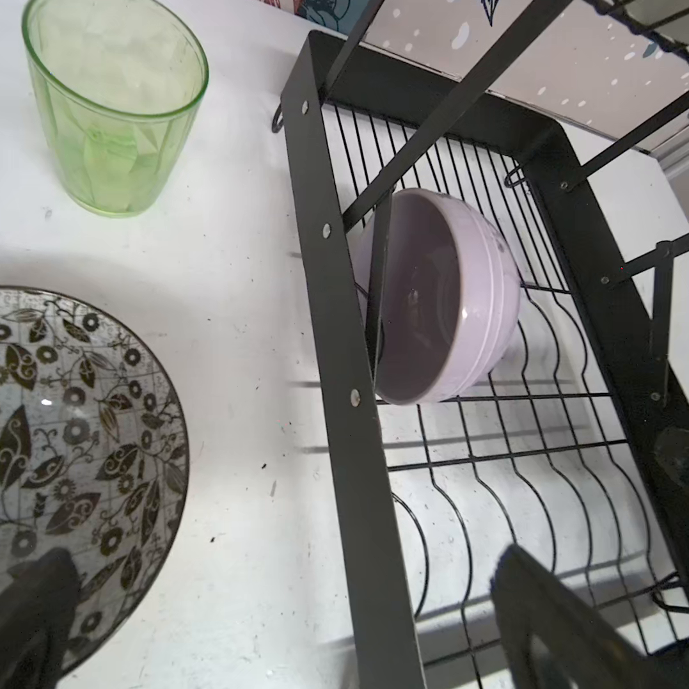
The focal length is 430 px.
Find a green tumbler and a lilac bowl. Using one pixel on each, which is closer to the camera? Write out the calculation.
Green tumbler: at (116, 54), depth ~ 24.6 cm
Lilac bowl: at (471, 294), depth ~ 19.5 cm
Comparison: 19.5 < 24.6
Closer: lilac bowl
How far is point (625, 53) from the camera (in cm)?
55.8
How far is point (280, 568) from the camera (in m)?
0.232
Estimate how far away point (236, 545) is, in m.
0.227
